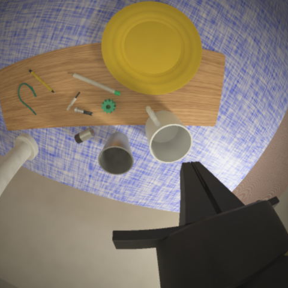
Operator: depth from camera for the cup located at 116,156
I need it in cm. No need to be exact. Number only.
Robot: 36
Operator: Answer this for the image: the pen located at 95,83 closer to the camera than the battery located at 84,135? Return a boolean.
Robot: True
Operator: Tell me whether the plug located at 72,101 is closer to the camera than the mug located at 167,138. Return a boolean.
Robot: True
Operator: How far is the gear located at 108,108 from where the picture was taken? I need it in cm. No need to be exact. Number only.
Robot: 32
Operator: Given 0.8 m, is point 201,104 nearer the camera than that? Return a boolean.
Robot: True
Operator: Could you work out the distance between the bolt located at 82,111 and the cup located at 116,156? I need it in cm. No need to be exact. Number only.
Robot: 14
